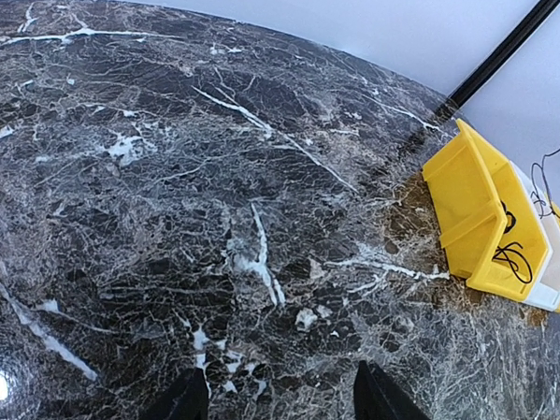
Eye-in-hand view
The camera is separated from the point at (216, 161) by 22.3 cm.
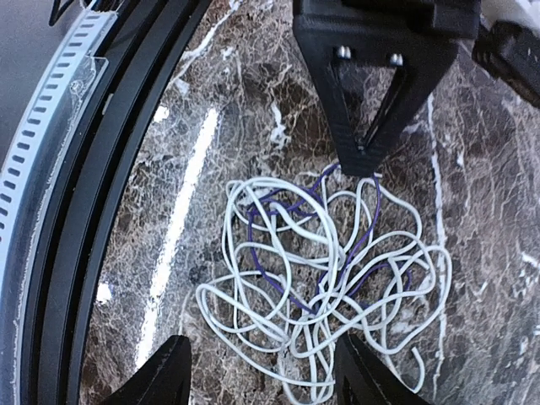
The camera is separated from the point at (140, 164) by 17.3 cm.
